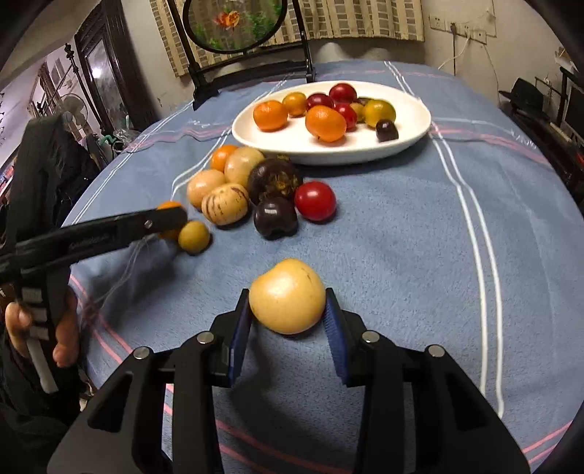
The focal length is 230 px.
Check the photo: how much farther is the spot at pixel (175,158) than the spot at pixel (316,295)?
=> 7.7 in
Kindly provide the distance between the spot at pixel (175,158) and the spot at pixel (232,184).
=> 7.5 in
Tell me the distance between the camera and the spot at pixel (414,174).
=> 7.1 in
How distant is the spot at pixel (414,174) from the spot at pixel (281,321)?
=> 6.9 in
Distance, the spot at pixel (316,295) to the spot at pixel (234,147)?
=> 7.5 in
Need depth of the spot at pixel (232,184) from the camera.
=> 7.2 in
